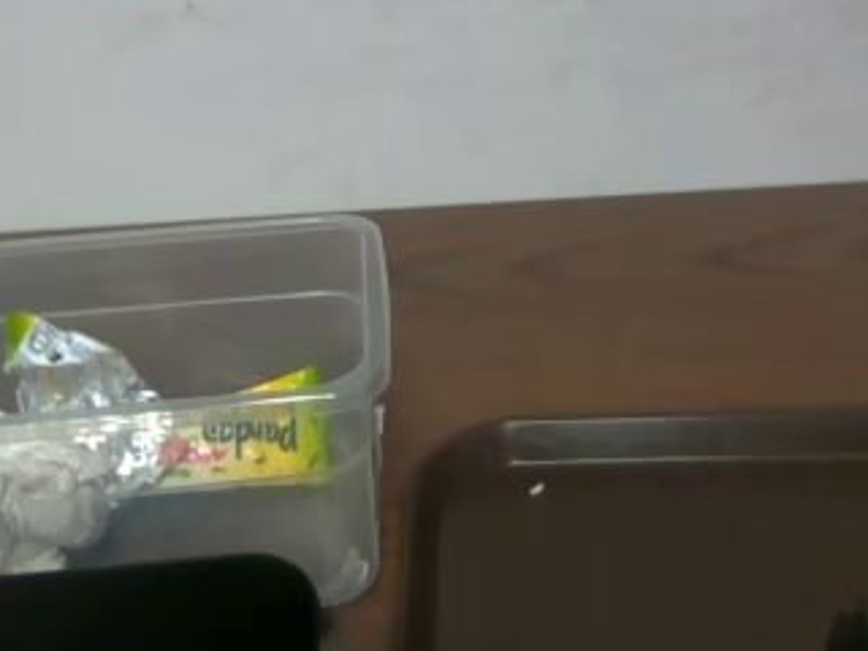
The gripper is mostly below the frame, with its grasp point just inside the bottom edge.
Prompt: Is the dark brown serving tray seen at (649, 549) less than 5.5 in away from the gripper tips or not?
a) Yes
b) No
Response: b) No

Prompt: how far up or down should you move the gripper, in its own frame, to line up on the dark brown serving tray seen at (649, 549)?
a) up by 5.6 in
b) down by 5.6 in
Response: b) down by 5.6 in

